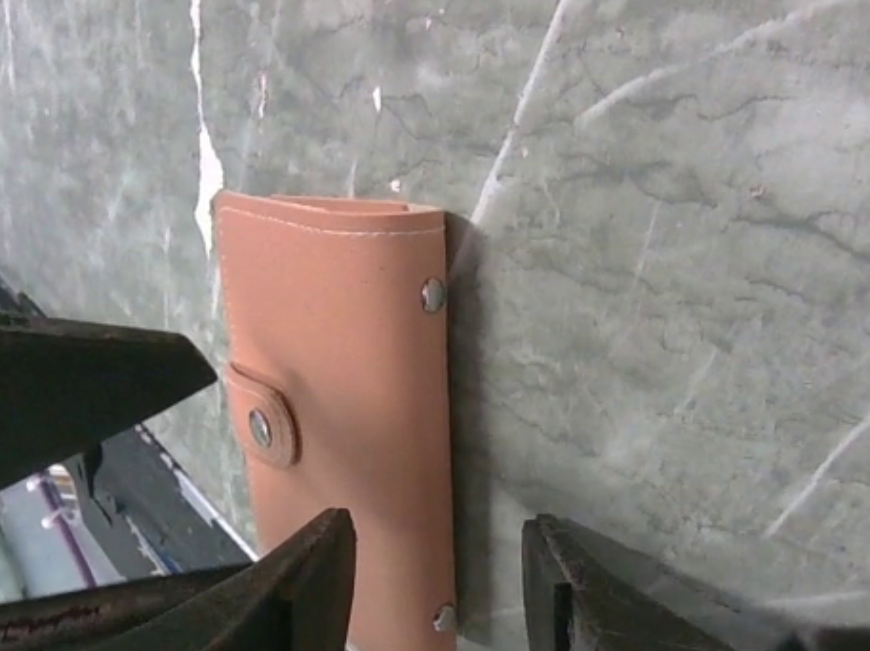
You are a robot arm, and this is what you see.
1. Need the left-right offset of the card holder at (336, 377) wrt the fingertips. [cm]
left: 2.5 centimetres
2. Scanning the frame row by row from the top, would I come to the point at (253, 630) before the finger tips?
no
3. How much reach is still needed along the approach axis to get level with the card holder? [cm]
2.7 centimetres
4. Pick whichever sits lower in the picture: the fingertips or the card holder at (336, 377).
the fingertips
